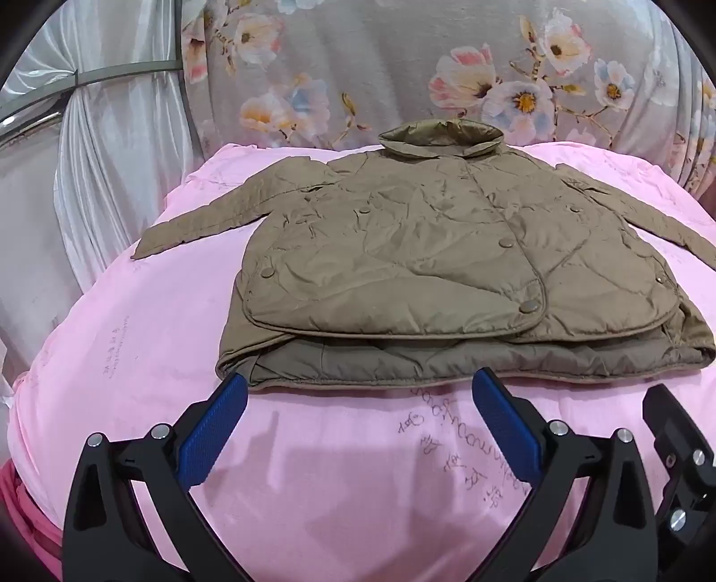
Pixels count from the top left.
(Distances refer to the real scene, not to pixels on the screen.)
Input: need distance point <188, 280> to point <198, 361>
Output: 155 mm or so.
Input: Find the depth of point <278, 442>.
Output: About 154 mm from the camera.
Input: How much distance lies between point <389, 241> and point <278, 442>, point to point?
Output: approx 201 mm
